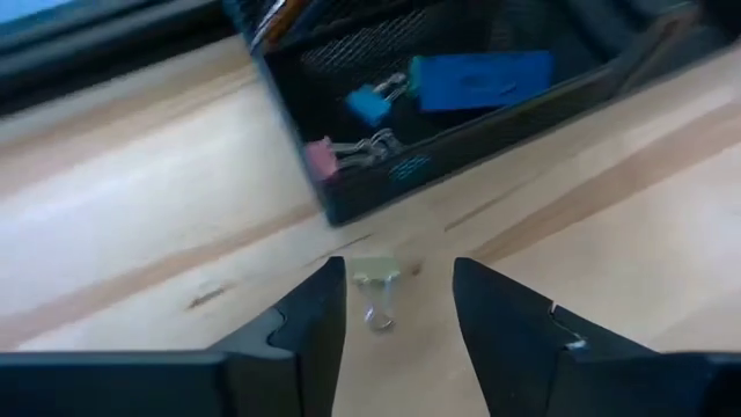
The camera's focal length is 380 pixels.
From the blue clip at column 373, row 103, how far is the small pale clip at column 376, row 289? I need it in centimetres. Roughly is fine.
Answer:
approximately 7 cm
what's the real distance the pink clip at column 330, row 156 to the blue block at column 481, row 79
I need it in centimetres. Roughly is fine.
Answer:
approximately 7 cm
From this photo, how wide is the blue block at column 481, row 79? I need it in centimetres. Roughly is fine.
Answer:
approximately 2 cm
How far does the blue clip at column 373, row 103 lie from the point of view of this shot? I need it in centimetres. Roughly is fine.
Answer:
approximately 15 cm
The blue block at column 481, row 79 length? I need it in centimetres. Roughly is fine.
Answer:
approximately 5 cm
